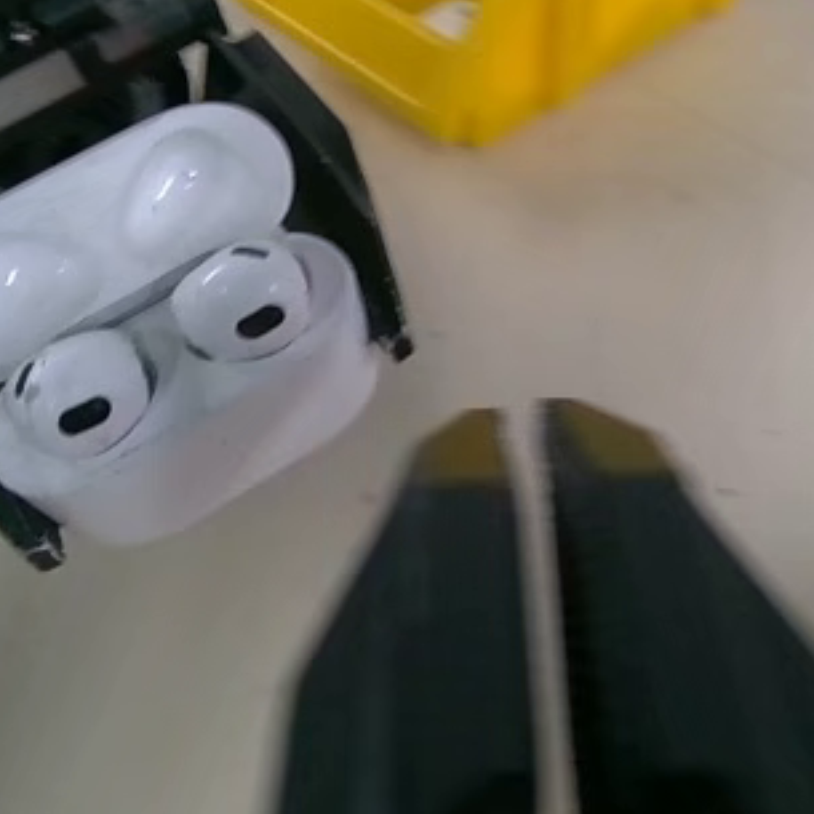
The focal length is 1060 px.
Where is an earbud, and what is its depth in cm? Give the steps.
Position in the image: (244, 305)
Endpoints: (178, 318), (307, 286)
Apparent size = √((307 − 178)² + (318 − 286)²) = 133 px
Real size ≈ 1.8 cm
Distance from the camera = focal length × real size ÷ apparent size = 1060 × 1.8 ÷ 133 = 14.3 cm
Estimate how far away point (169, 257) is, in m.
0.144
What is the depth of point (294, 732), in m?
0.063
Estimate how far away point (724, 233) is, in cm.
34.1
